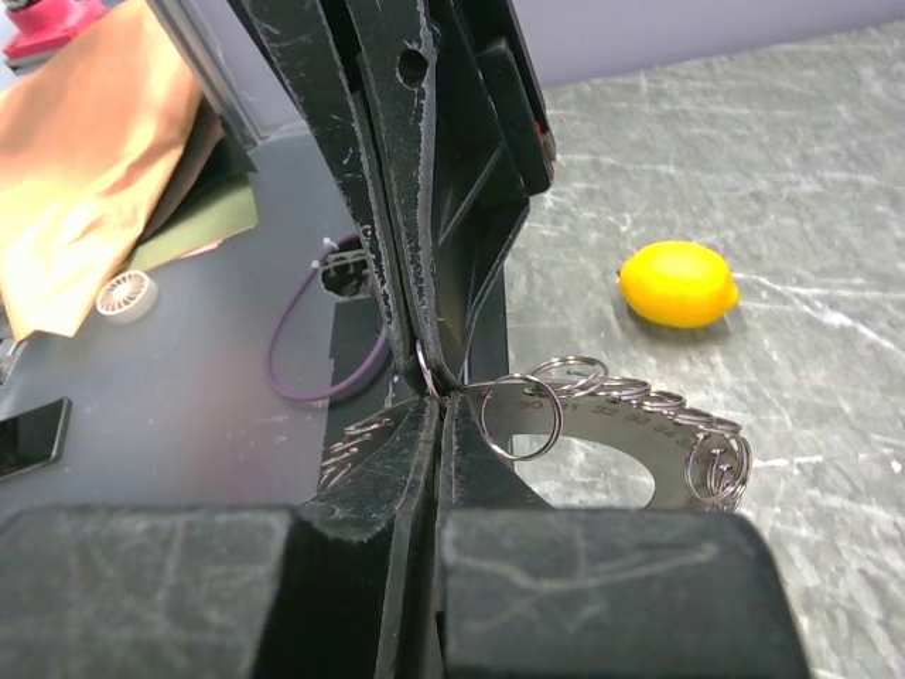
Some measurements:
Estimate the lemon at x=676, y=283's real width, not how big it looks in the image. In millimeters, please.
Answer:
84 mm
